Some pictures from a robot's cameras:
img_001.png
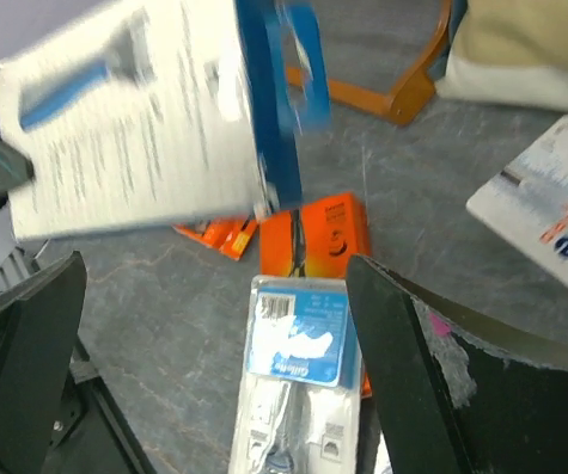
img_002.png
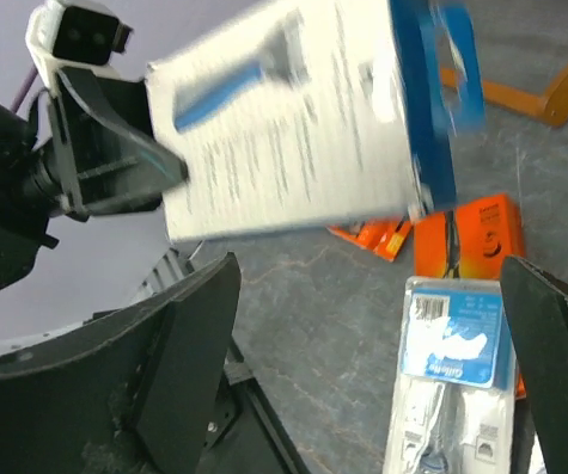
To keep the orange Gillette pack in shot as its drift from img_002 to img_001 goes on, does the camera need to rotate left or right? left
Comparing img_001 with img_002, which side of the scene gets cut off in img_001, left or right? left
